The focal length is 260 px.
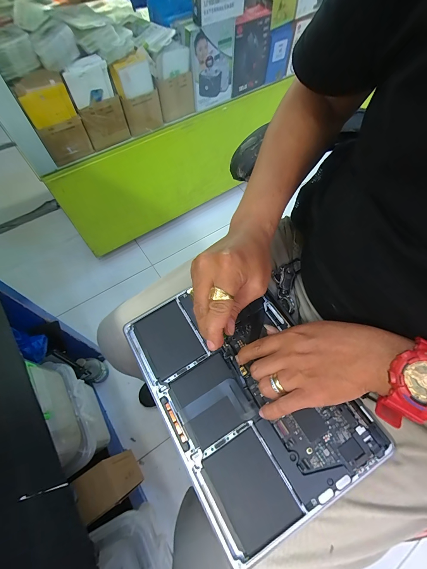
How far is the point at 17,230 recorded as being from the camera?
4.085ft

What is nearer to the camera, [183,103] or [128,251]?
[183,103]

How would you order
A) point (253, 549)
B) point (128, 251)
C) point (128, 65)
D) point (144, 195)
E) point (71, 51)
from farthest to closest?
point (128, 251), point (144, 195), point (128, 65), point (71, 51), point (253, 549)

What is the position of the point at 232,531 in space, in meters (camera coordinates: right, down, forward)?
(0.019, 0.256, 0.269)

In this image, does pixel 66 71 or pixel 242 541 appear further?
pixel 66 71

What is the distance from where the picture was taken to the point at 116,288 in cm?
108.4

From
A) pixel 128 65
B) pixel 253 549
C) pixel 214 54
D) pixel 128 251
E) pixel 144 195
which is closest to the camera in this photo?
pixel 253 549

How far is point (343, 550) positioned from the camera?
262 mm

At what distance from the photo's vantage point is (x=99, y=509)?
495mm

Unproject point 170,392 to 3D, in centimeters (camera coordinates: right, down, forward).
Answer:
(-5.5, 13.9, 33.3)

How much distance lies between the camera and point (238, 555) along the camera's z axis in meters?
0.262

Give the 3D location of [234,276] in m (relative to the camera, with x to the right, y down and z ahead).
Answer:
(0.020, -0.008, 0.243)

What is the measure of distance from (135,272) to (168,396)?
2.947 ft

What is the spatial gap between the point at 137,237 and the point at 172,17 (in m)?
0.733

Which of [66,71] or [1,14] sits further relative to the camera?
[1,14]

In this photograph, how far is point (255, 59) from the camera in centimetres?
87.5

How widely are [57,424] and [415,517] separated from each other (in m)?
0.582

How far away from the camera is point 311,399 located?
25.2 centimetres

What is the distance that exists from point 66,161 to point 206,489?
846 mm

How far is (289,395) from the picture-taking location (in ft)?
0.846

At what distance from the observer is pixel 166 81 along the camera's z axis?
753mm

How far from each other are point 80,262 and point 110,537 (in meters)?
0.911

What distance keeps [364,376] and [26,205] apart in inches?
63.80
